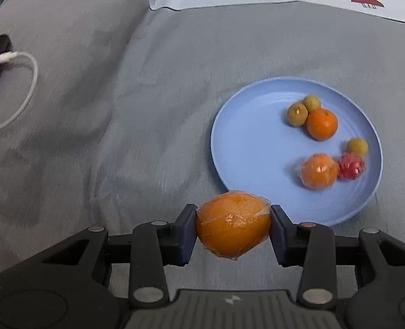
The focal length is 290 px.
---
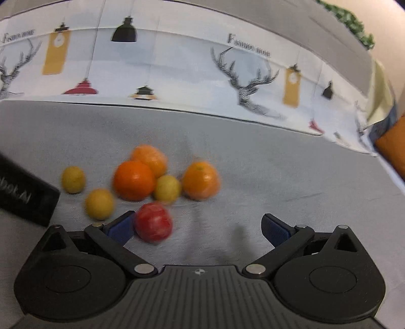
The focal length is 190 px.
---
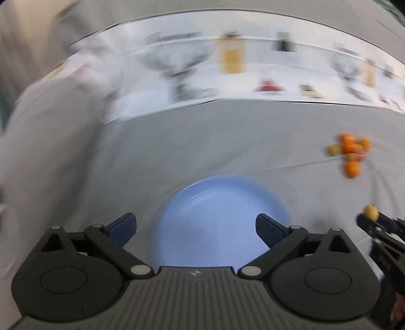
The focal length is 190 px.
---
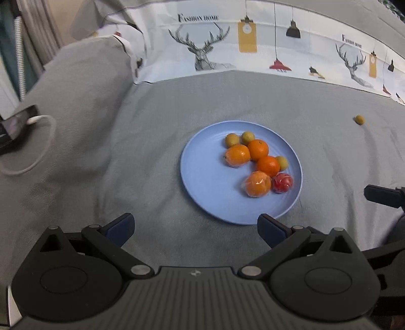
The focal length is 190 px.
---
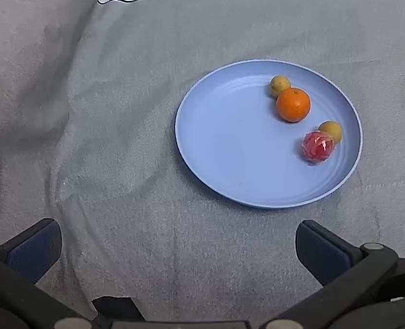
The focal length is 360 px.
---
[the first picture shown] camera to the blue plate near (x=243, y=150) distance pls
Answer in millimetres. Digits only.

329

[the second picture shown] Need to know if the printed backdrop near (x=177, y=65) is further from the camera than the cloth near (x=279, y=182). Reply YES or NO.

YES.

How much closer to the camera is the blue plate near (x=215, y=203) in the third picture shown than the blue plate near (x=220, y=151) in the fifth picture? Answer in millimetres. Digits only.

83

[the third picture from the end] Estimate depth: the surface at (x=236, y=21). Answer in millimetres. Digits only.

397

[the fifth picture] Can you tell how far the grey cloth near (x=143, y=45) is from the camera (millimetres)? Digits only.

500

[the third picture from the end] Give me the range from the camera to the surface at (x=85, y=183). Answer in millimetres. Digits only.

311

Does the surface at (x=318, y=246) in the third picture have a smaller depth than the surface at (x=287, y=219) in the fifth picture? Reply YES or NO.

YES.

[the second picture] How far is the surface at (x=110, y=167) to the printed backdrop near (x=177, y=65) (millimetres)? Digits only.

299

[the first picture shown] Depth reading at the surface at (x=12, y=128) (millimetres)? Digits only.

201

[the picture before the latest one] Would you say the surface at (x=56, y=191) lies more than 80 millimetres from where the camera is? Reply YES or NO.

YES.

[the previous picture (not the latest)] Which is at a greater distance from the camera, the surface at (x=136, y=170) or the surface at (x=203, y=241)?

surface at (x=136, y=170)

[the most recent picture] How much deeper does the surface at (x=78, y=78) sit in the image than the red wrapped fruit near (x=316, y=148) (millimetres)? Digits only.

110

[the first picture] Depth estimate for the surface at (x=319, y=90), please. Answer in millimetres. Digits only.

346

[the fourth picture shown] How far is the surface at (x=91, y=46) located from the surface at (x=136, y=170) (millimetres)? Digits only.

316

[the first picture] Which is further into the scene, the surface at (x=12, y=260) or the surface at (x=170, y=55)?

surface at (x=170, y=55)

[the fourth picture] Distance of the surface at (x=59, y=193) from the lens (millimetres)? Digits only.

191

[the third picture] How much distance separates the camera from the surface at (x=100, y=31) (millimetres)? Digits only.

364

